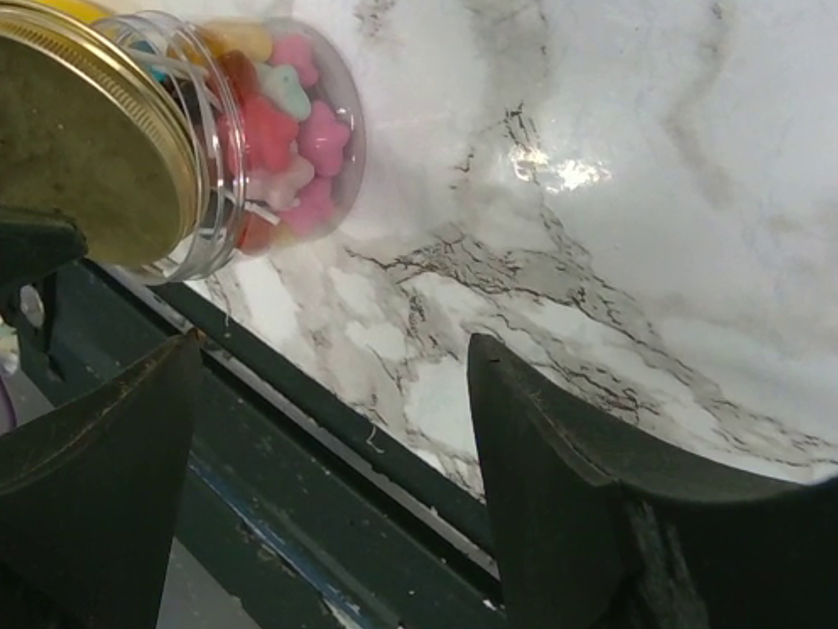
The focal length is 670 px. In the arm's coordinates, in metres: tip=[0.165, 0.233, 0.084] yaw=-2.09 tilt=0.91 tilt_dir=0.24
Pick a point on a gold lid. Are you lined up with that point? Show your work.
Gold lid: at (59, 125)
Going straight down, the gripper lands at: (495, 281)
Gap right in the picture ≈ -0.079 m
Gap up in the picture ≈ 0.049 m
Picture right, in the arm's axes = (cos(yaw), sin(yaw)) = (cos(-2.09), sin(-2.09)) = (-0.496, -0.868)
Picture up, in the arm's axes = (-sin(yaw), cos(yaw)) = (0.868, -0.496)
Move = gap right · picture right + gap up · picture up = -0.079 · (-0.496, -0.868) + 0.049 · (0.868, -0.496) = (0.082, 0.044) m
New position = tip + move = (0.165, 0.233) + (0.082, 0.044) = (0.247, 0.277) m
Length of the move = √(0.082² + 0.044²) = 0.093 m
Lined up (within 0.02 m)? 0.093 ≥ 0.02, so no
